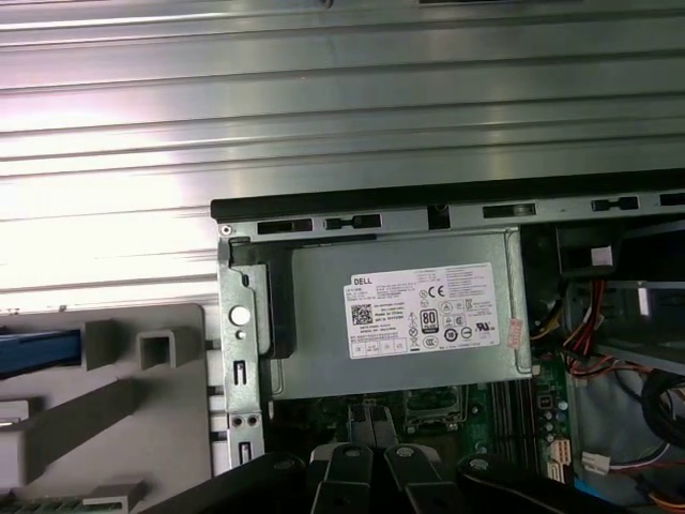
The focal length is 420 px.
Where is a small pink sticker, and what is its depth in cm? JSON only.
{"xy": [515, 323], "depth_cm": 21.7}
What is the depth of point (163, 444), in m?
0.36
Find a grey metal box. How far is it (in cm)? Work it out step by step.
Location: (319, 369)
Edge pixels: (297, 321), (525, 301)
Apparent size = √((525 - 297)² + (321 - 301)²) = 229 px
True size ≈ 11.8 cm
Depth = focal length × true size / apparent size = 420 × 11.8 / 229 = 21.6 cm
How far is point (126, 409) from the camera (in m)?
0.35
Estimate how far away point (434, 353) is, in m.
0.22
